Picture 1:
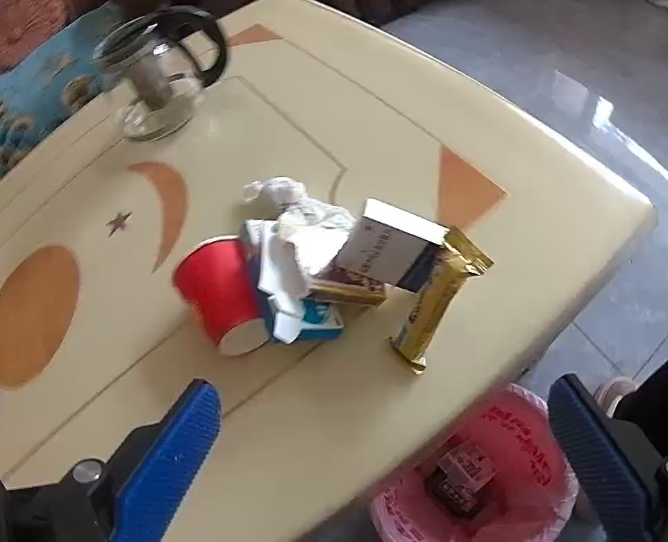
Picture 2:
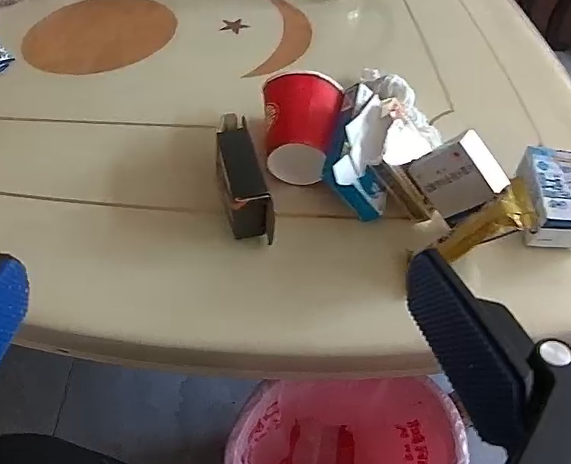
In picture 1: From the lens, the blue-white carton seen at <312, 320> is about 13.1 inches away.
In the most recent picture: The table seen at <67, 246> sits 13.8 inches from the camera.
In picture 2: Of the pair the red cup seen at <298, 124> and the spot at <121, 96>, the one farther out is the spot at <121, 96>.
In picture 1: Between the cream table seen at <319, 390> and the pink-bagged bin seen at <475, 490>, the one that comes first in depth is the cream table.
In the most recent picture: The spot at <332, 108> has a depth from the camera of 15.4 inches.
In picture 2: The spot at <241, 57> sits 20.0 inches from the camera.
